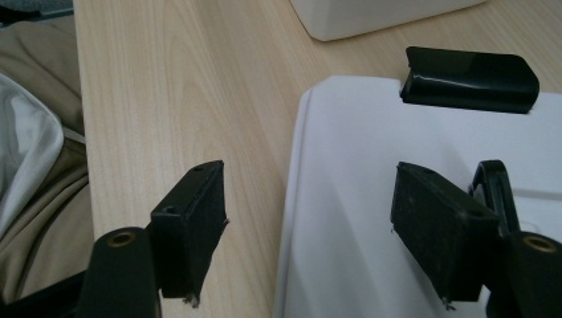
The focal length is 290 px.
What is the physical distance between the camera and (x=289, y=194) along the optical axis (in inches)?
5.98

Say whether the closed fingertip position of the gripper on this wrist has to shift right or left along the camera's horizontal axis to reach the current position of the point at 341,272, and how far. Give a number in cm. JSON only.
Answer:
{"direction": "right", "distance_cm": 1.8}

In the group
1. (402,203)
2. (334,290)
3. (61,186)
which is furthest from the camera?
(61,186)

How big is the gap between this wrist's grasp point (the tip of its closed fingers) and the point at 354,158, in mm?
47

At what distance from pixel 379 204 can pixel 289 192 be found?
45mm

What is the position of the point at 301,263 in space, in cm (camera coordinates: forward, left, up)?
(13.0, -1.0, -4.7)

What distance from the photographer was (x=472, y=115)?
156 millimetres

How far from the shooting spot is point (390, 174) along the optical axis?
144 mm

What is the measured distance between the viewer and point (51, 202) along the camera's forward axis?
0.827 ft

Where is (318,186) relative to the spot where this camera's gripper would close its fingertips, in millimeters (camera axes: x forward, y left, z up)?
(30, -10, -5)

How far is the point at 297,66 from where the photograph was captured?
20.6 cm

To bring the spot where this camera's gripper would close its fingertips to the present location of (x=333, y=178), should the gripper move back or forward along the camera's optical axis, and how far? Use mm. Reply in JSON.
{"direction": "forward", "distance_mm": 32}

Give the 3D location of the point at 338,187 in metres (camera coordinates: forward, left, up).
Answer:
(0.142, -0.029, -0.014)

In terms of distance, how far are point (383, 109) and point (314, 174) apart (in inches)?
2.16

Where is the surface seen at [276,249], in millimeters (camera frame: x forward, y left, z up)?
(159, 2, -50)

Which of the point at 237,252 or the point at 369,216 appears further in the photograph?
the point at 237,252

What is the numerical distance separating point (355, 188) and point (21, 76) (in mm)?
351

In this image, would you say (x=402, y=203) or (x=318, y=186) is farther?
(x=318, y=186)

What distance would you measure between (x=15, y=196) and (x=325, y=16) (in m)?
0.28

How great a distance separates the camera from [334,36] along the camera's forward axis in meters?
0.20

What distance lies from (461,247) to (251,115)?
14.6cm

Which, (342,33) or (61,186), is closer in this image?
(342,33)

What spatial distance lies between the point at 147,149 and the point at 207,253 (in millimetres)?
123

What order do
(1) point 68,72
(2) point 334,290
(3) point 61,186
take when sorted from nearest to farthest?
(2) point 334,290 → (3) point 61,186 → (1) point 68,72

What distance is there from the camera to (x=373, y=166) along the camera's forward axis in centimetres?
14.6

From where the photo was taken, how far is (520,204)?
5.58 inches

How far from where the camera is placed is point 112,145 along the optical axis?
0.601 feet
